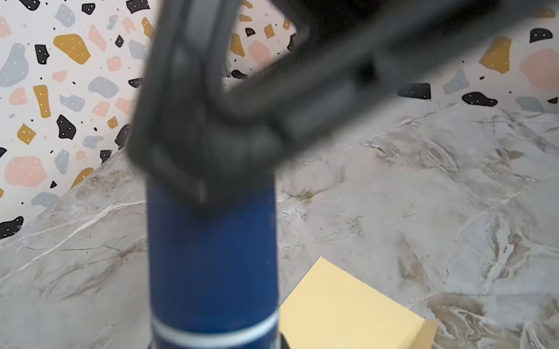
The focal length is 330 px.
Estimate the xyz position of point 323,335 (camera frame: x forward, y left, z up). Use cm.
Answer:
(32.0, -3.7, -14.0)

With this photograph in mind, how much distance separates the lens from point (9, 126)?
43.5 cm

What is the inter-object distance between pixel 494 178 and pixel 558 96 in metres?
0.244

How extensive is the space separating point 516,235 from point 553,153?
15.3 cm

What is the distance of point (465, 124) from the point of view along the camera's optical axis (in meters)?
0.536

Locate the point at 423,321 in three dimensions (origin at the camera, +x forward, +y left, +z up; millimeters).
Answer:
(326, -125, -124)

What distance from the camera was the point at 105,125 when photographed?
58.4 cm

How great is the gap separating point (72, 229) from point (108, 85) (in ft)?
0.873

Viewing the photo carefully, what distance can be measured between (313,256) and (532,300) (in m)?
0.192

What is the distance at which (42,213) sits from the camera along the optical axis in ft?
1.571

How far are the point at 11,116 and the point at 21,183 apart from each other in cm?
10.1

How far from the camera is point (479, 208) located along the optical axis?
42.0 cm

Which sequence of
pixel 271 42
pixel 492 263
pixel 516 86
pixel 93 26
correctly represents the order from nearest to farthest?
pixel 492 263, pixel 93 26, pixel 516 86, pixel 271 42

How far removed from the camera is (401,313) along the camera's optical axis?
1.093 feet

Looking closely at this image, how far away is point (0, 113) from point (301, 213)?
0.456 meters

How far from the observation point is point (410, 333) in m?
0.319

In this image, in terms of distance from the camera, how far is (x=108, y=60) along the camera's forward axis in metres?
0.558

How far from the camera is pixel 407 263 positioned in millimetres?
373

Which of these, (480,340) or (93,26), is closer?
(480,340)

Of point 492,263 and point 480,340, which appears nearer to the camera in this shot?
point 480,340

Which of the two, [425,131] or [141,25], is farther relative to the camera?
[141,25]

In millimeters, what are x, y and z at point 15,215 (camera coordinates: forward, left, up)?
(469, 430, -64)

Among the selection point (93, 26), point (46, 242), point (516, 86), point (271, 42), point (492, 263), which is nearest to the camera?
point (492, 263)
